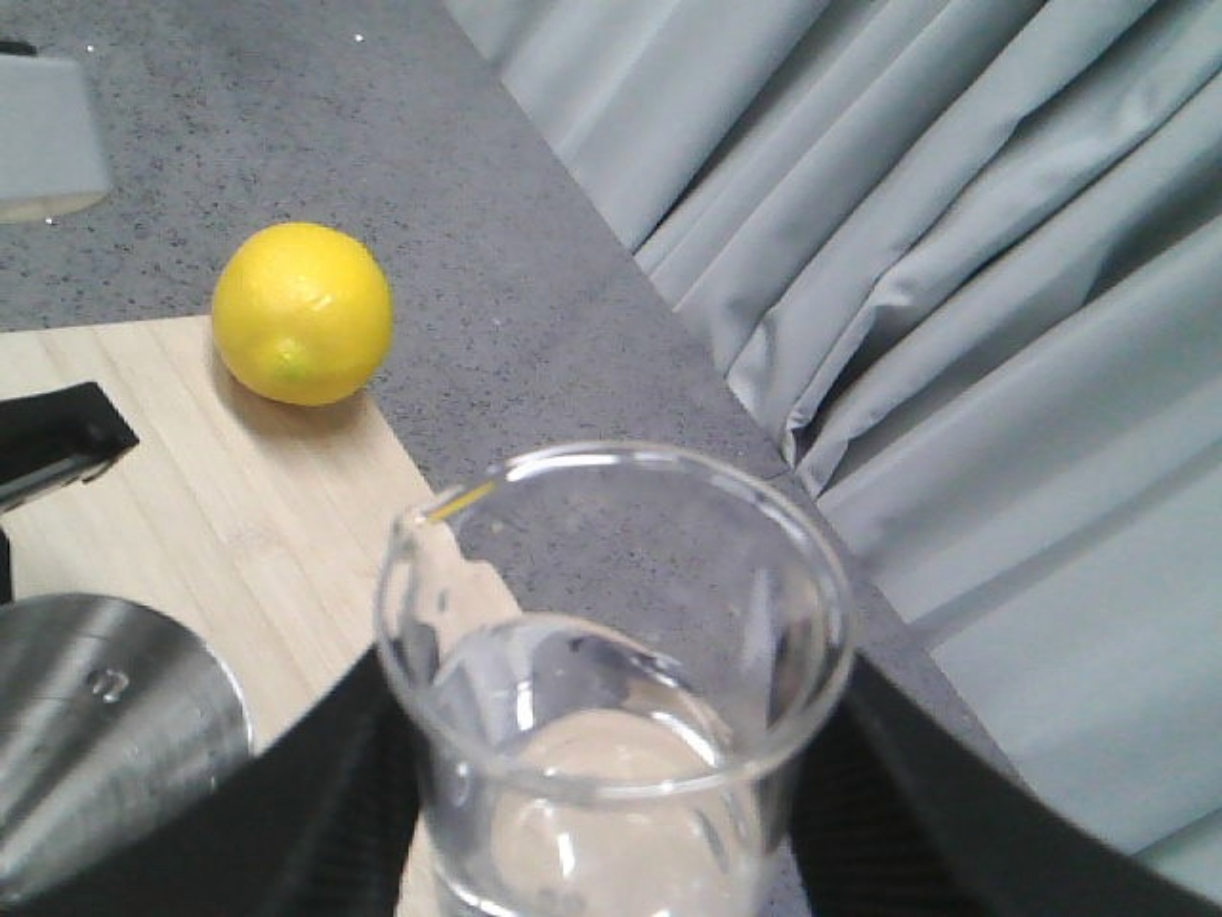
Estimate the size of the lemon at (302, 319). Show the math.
True span ≈ 6.8 cm
Opposite edges: (302, 224), (302, 404)
Apparent span = 404 − 224 = 180 px
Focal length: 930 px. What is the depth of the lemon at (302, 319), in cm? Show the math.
Depth = focal length × true span / apparent span = 930 × 6.8 / 180 = 35.1 cm
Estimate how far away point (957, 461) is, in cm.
60.7
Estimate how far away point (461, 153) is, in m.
0.64
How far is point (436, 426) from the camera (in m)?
0.46
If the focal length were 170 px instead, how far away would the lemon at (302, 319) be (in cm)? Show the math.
Depth = focal length × true span / apparent span = 170 × 6.8 / 180 = 6.4 cm
